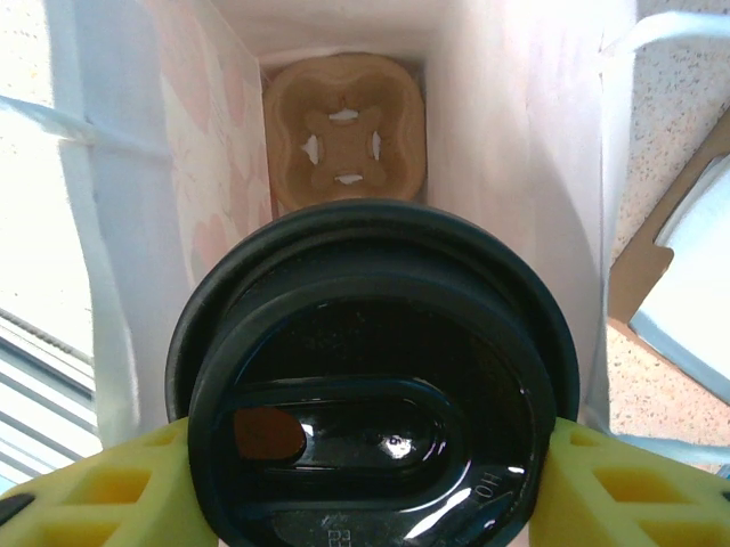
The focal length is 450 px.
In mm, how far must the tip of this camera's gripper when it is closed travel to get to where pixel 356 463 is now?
7

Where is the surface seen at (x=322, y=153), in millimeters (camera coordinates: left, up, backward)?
(33, 93, -334)

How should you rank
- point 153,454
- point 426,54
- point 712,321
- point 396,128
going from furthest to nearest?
point 712,321, point 396,128, point 426,54, point 153,454

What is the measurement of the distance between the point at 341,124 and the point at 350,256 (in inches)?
10.76

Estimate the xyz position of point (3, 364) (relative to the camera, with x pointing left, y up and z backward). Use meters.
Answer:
(0.288, -0.068, -0.350)

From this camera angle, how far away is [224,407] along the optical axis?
0.079 meters

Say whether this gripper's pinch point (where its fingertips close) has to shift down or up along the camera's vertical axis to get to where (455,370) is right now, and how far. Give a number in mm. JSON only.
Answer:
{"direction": "up", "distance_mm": 18}

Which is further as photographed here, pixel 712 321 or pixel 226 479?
pixel 712 321

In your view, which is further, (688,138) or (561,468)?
(688,138)

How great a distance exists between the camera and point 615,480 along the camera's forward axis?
0.068 m

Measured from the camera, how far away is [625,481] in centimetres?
6.8

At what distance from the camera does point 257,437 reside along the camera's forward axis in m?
0.086

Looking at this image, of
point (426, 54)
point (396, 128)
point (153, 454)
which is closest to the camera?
point (153, 454)

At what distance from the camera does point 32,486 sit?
0.066 metres

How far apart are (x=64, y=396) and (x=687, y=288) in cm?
48.9

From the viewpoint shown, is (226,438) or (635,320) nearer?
(226,438)

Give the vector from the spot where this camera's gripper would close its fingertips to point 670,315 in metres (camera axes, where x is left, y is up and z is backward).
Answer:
(-0.222, 0.007, -0.233)

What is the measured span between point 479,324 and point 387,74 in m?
0.248

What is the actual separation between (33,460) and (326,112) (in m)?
0.368

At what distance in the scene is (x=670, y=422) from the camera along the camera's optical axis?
38.8 cm

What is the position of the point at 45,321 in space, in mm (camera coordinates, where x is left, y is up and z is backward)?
(253, -35, -348)

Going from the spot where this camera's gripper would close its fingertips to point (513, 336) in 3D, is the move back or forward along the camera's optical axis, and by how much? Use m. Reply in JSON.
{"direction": "back", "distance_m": 0.017}

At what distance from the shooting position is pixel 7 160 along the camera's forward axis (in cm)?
32.7

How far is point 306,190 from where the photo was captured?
1.050 feet

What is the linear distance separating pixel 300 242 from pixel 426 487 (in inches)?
2.07

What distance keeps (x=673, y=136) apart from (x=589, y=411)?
0.334m

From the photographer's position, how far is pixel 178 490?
7.4cm
